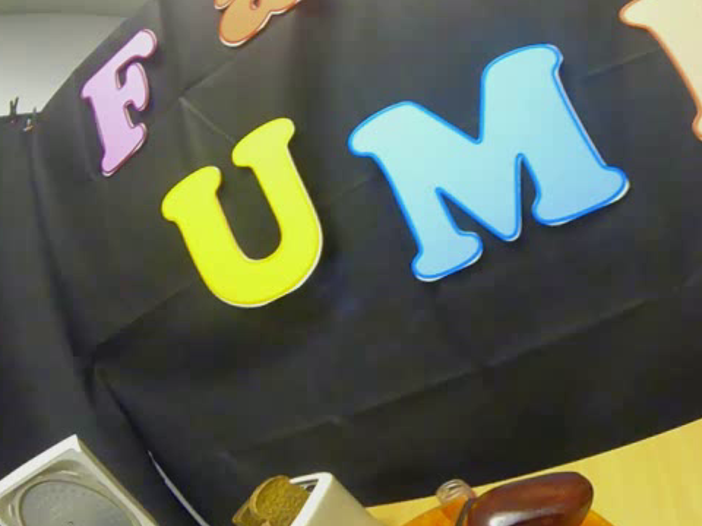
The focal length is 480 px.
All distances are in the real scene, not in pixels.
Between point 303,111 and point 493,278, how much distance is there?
428mm

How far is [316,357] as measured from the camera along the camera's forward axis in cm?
77.3

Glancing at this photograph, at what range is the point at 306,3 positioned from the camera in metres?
0.72

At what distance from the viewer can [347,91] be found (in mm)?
704

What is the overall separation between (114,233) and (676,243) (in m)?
1.05

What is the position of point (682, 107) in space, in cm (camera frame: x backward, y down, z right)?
(-49.7, -25.9, 42.9)

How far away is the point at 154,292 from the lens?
0.91 meters

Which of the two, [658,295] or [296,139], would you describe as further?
[296,139]

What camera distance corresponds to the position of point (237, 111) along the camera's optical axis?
2.594 ft

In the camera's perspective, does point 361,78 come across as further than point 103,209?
No

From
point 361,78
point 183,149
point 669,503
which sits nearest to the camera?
point 669,503

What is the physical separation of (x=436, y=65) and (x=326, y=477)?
67.0cm

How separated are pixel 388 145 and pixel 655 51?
42.4cm

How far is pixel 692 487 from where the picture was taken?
0.36 metres

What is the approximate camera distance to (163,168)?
0.87 m

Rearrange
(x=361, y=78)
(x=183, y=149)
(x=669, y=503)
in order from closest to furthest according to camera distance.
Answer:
(x=669, y=503) → (x=361, y=78) → (x=183, y=149)

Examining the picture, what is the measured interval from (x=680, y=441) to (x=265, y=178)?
2.492 ft

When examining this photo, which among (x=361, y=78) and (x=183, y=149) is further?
(x=183, y=149)

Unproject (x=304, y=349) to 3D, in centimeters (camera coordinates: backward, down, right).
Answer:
(-78.0, 16.1, -8.2)

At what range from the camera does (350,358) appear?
2.455ft

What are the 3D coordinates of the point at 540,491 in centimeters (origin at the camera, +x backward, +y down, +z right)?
(-8.1, 5.4, 3.6)

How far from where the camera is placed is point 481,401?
2.191 ft

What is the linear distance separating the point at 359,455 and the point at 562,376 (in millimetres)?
390
